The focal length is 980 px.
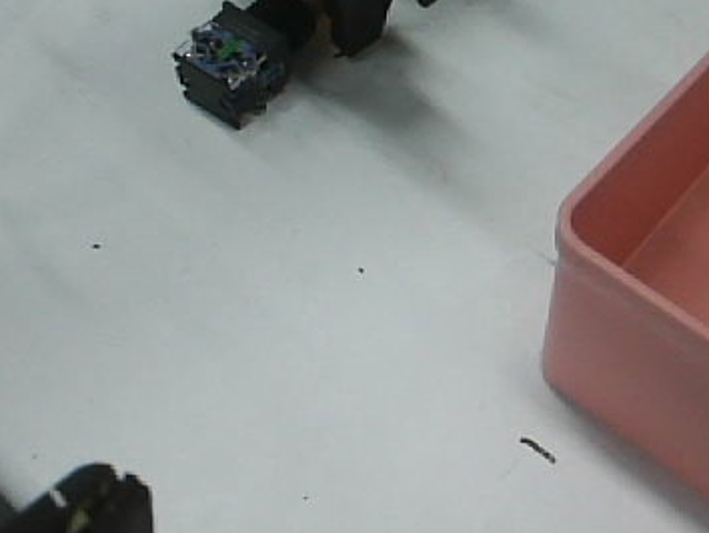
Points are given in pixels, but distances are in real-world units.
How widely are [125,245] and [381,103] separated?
0.434 ft

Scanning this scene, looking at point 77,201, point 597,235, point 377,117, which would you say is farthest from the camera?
point 377,117

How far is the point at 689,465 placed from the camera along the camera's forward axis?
1.110 feet

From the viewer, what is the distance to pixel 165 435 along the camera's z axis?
0.37 meters

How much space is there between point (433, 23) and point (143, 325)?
20.8 centimetres

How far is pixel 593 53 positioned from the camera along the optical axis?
0.47 metres

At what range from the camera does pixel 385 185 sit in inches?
16.89

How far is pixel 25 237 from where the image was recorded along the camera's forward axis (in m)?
0.41

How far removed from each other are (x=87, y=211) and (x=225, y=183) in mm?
57

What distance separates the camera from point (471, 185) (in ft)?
1.41

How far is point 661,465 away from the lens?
1.171 feet

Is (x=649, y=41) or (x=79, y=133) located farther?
(x=649, y=41)

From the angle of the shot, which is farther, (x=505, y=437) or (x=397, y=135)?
(x=397, y=135)

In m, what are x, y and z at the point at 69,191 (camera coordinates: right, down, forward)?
(-0.119, -0.031, 0.423)

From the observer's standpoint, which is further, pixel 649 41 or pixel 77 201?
pixel 649 41

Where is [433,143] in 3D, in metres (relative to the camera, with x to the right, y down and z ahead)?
(0.036, -0.055, 0.442)

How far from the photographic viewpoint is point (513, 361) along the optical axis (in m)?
0.38

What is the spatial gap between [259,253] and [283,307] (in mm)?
28

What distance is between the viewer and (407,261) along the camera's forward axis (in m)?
0.41

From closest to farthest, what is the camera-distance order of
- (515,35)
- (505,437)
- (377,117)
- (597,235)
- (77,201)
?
(597,235) → (505,437) → (77,201) → (377,117) → (515,35)

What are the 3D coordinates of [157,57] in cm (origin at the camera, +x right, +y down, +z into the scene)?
(-9.1, -9.7, 46.5)

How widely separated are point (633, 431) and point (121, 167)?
23.9 cm

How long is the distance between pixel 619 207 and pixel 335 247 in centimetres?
12.2
